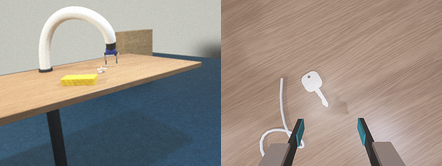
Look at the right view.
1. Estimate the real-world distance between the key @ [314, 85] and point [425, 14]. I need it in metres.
0.192 metres.
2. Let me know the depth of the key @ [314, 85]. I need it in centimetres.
15.1 centimetres.
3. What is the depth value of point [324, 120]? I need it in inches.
6.0 inches.
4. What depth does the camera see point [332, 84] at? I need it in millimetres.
155 millimetres.
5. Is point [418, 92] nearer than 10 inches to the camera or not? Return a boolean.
True
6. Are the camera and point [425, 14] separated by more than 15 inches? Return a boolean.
False
